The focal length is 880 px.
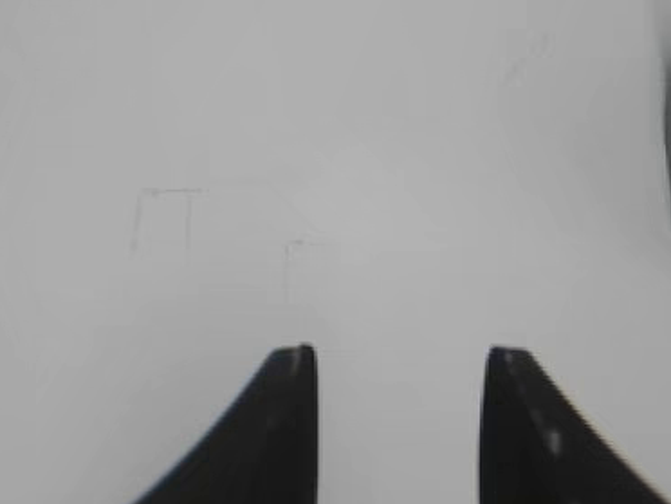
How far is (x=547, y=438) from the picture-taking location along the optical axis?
93 millimetres

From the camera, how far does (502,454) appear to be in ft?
0.338

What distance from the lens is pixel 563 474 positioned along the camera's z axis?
8.6cm

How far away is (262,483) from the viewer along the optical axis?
0.086m
